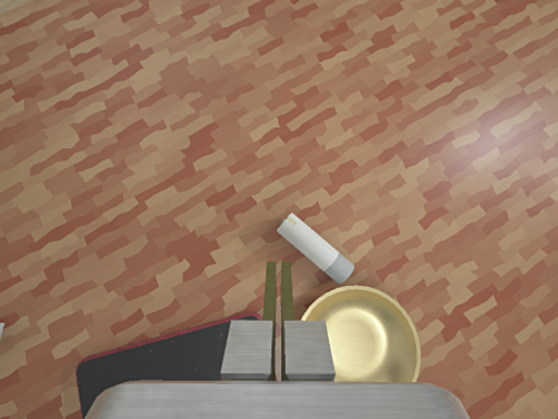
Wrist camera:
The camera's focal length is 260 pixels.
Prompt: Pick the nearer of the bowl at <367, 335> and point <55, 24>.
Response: the bowl at <367, 335>

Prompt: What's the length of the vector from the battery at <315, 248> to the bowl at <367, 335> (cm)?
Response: 8.9 centimeters

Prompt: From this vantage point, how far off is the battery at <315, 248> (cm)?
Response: 21.5 centimeters

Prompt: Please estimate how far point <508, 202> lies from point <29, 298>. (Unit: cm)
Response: 44.0 centimeters

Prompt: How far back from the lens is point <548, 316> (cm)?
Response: 23.4 centimeters

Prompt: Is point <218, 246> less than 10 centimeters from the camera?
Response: nope

